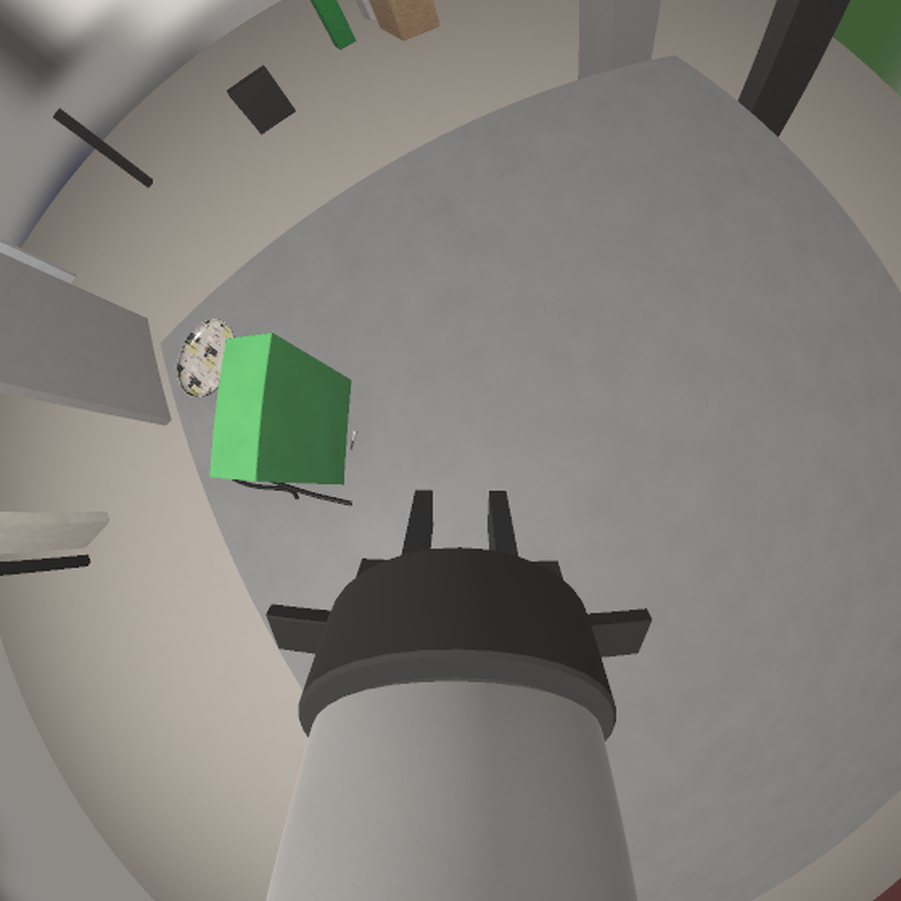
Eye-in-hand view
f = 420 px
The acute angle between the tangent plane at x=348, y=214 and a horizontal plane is 0 deg.
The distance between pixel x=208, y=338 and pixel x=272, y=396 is 35.0 cm.
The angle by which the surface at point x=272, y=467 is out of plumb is 0 deg.
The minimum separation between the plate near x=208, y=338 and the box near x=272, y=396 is 14.7 cm.
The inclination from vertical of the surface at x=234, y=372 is 90 deg.
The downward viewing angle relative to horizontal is 78 deg.
